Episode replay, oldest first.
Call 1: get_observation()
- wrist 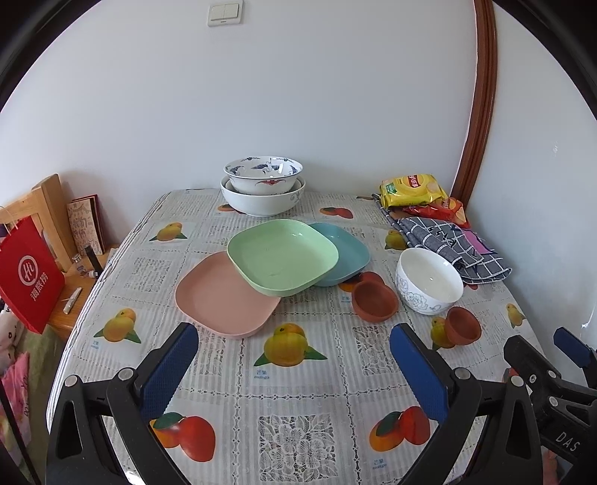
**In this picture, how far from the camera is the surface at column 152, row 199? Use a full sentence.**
Relative to the camera, the surface at column 152, row 199 sits at a depth of 0.600 m.

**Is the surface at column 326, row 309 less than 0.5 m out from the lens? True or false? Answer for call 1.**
True

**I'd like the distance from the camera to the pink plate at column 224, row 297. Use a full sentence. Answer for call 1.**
The range from the camera to the pink plate at column 224, row 297 is 0.316 m.

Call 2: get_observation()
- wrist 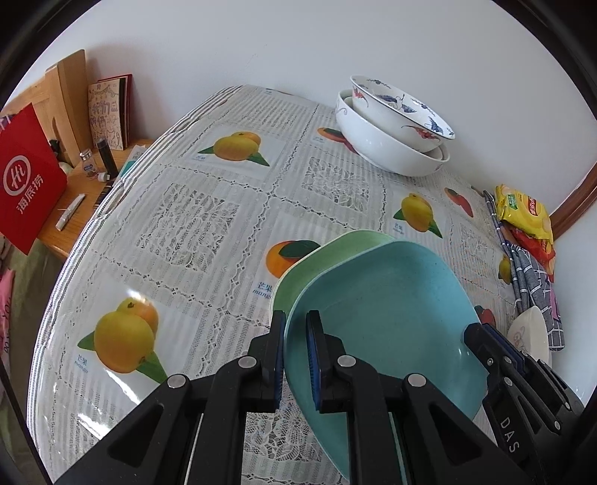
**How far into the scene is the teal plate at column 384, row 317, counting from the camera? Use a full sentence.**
In camera coordinates, the teal plate at column 384, row 317 has a depth of 0.139 m.

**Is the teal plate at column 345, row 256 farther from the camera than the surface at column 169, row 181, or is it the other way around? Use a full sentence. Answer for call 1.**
Of the two, the teal plate at column 345, row 256 and the surface at column 169, row 181, the farther is the surface at column 169, row 181.

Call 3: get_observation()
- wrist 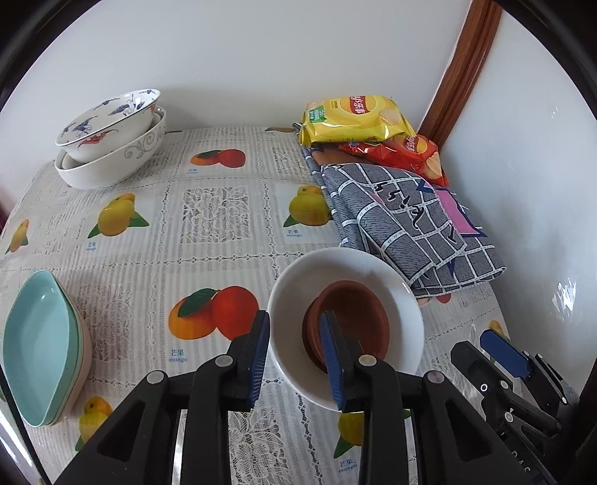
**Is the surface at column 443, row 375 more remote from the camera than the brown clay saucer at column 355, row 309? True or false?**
False

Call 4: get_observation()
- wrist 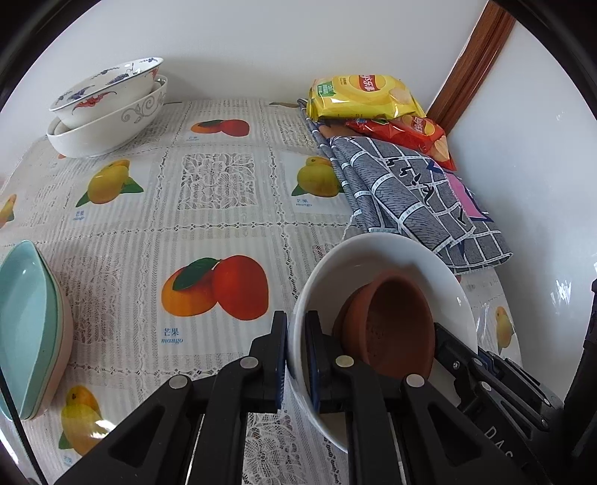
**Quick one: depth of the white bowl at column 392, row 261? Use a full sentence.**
In camera coordinates, the white bowl at column 392, row 261 has a depth of 0.133 m.

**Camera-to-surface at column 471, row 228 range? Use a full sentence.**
From where the picture was taken, the surface at column 471, row 228 is about 0.248 m away.

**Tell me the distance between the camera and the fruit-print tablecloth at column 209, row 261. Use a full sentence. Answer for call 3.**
The estimated depth of the fruit-print tablecloth at column 209, row 261 from the camera is 0.216 m.

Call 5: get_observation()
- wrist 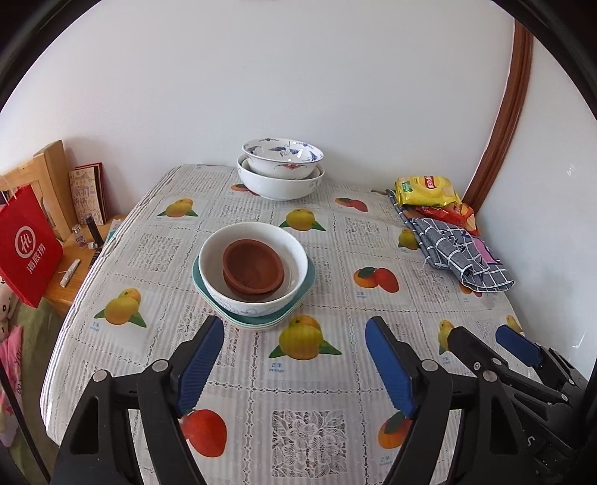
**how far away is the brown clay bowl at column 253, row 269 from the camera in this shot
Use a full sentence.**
In camera coordinates, the brown clay bowl at column 253, row 269 has a depth of 0.261 m.

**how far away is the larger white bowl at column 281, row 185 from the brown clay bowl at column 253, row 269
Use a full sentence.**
In the real scene, the brown clay bowl at column 253, row 269 and the larger white bowl at column 281, row 185 are separated by 0.223 m, point to point.

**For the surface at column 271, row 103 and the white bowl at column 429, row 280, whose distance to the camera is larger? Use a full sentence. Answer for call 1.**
Of the surface at column 271, row 103 and the white bowl at column 429, row 280, the one farther from the camera is the surface at column 271, row 103.

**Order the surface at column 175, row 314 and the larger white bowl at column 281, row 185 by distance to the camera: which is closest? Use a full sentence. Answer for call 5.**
Looking at the surface at column 175, row 314 and the larger white bowl at column 281, row 185, what sits nearer the lens is the surface at column 175, row 314.

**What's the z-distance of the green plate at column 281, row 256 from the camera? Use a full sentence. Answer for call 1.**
The green plate at column 281, row 256 lies at roughly 0.356 m from the camera.

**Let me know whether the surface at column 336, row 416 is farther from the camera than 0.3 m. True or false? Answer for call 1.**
False

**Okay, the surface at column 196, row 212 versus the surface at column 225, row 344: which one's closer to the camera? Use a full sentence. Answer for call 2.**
Looking at the surface at column 196, row 212 and the surface at column 225, row 344, the camera sits closer to the surface at column 225, row 344.

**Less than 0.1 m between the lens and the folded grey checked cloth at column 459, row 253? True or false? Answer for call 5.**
False

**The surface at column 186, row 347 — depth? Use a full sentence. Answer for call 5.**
Along the camera's viewing axis, the surface at column 186, row 347 is 0.082 m out.

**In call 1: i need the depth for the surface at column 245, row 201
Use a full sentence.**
The camera is separated from the surface at column 245, row 201 by 0.444 m.

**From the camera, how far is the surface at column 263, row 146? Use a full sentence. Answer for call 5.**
The camera is separated from the surface at column 263, row 146 by 0.512 m.

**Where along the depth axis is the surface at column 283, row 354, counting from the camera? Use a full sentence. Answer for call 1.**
The distance between the lens and the surface at column 283, row 354 is 0.264 m.

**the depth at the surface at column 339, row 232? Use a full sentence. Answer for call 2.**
The range from the camera to the surface at column 339, row 232 is 0.224 m.

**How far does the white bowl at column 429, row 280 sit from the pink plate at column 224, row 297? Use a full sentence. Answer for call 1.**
The Euclidean distance from the pink plate at column 224, row 297 to the white bowl at column 429, row 280 measures 0.341 m.

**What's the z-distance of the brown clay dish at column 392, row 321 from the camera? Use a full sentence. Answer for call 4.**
The brown clay dish at column 392, row 321 sits 0.126 m from the camera.

